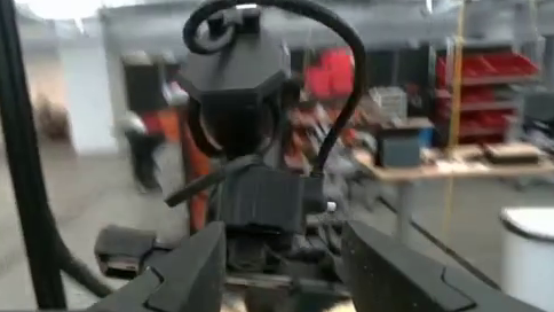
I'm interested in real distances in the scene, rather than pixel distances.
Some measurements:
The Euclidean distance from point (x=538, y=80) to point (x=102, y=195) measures 525 centimetres.
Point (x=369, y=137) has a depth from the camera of 233 centimetres.
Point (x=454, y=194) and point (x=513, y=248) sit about 235 centimetres from each other.
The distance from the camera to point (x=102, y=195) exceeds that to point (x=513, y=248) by 211 centimetres.
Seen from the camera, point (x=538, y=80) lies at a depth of 461 centimetres.
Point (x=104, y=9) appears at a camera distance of 436 centimetres.
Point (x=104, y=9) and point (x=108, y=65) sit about 66 centimetres from each other.
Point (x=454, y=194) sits 413 centimetres from the camera.
